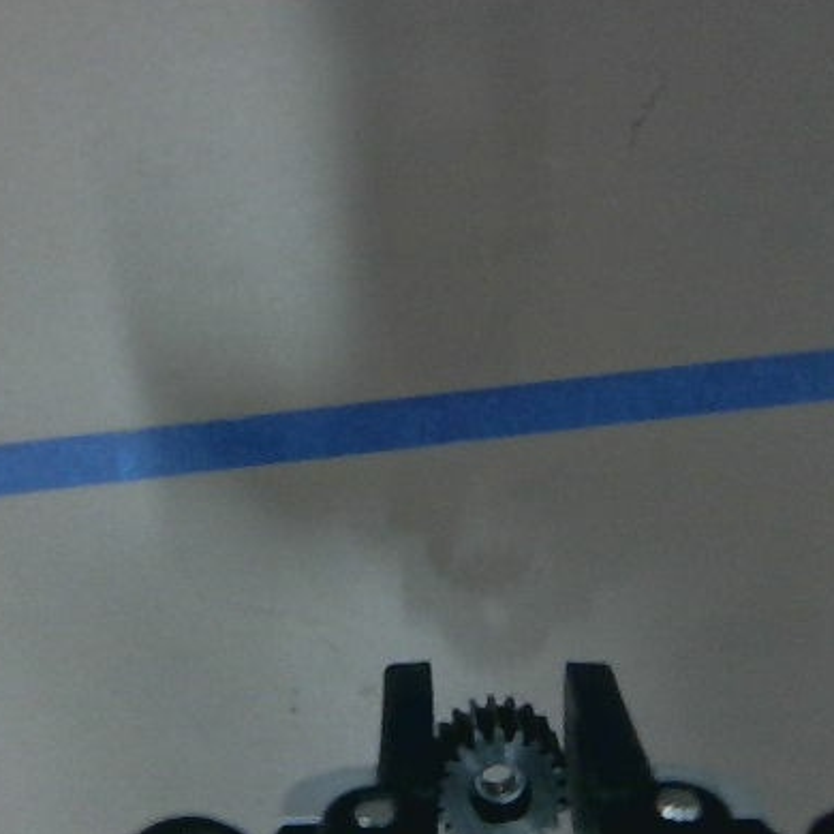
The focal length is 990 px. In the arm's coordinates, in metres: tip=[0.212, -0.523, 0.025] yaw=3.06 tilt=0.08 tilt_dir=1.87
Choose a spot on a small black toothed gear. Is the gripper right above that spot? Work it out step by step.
Small black toothed gear: pixel (503, 794)
Where the gripper would land: (497, 725)
Gap right in the picture ≈ 0.000 m
Gap up in the picture ≈ -0.008 m
Picture right, in the arm's axes = (cos(yaw), sin(yaw)) = (cos(3.06), sin(3.06)) = (-0.997, 0.082)
Picture up, in the arm's axes = (-sin(yaw), cos(yaw)) = (-0.082, -0.997)
Move = gap right · picture right + gap up · picture up = 0.000 · (-0.997, 0.082) + (-0.008) · (-0.082, -0.997) = (0.001, 0.008) m
New position = tip + move = (0.212, -0.523) + (0.001, 0.008) = (0.213, -0.515) m
Length of the move = √(0.001² + 0.008²) = 0.008 m
Lined up (within 0.02 m)? 0.008 < 0.02, so yes
